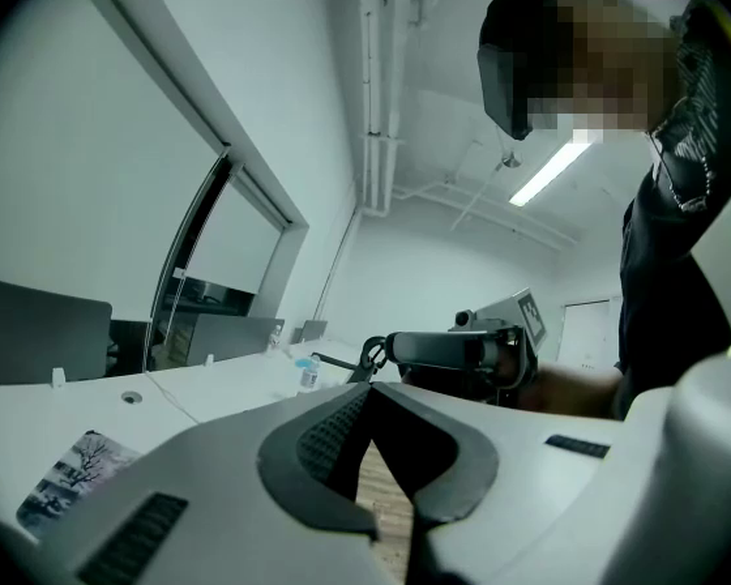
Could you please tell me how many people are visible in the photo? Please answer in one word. One
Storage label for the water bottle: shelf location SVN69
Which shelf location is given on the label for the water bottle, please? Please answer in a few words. Shelf location SVN69
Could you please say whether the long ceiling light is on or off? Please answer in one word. On
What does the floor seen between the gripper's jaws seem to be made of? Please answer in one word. Wood
farther from camera: the white tabletop located at [199, 387] or the point at [426, 267]? point at [426, 267]
